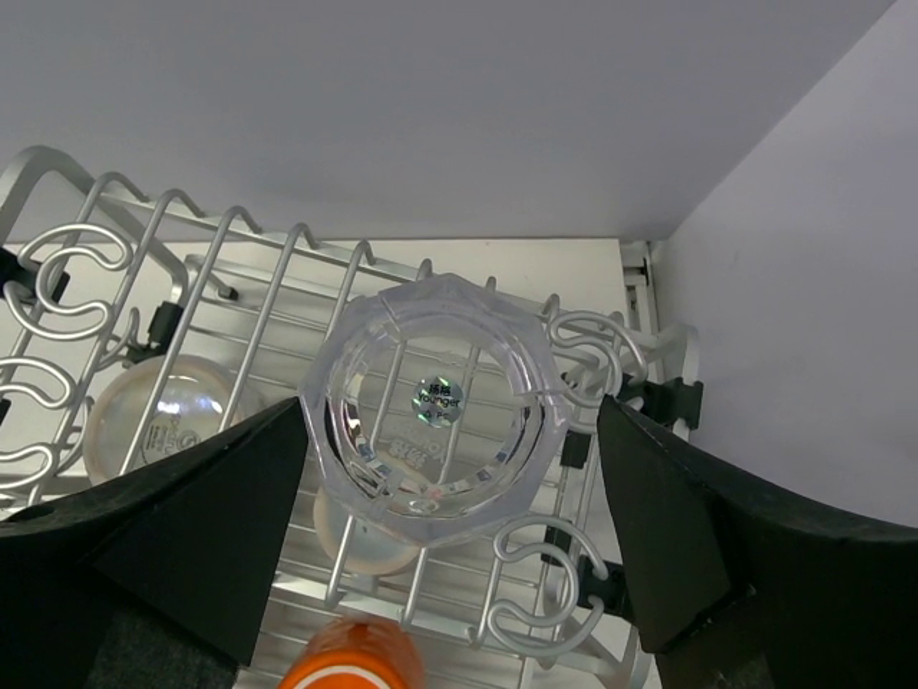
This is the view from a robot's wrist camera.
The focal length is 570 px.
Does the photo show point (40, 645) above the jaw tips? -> No.
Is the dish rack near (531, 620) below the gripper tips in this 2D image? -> Yes.
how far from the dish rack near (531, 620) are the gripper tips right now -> 0.102 meters.
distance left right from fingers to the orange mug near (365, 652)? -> 0.052 meters left, approximately.
